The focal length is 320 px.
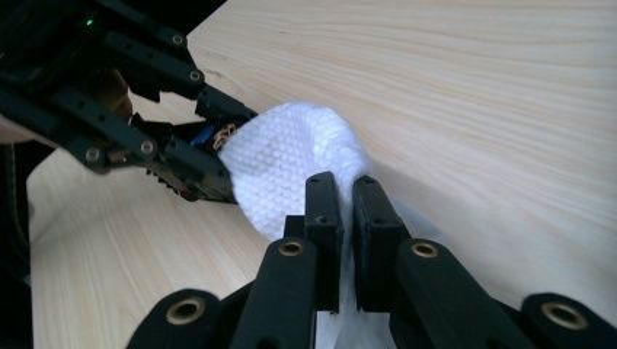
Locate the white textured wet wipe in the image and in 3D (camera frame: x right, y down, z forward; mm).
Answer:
(291,167), at (-6, -3, 125)

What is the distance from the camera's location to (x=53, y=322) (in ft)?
0.77

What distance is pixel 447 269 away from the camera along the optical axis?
6.1 centimetres

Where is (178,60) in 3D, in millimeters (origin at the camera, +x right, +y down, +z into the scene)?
(-72, -64, 175)

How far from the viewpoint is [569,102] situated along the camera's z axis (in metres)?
0.16

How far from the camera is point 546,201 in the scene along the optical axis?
13.9 centimetres

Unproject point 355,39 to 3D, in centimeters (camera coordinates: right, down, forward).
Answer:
(4.3, -12.0, 27.8)

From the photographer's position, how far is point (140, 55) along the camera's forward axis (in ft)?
0.52

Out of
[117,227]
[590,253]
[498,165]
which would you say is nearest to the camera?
[590,253]

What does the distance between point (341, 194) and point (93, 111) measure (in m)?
0.12

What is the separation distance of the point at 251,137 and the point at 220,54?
11.73 inches

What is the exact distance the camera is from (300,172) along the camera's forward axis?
0.405ft

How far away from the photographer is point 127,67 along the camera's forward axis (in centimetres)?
16.3

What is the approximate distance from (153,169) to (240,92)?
16.9 centimetres

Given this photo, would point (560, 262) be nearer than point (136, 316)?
Yes

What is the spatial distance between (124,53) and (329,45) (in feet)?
0.61

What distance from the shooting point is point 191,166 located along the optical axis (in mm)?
153

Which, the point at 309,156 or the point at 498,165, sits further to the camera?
the point at 498,165
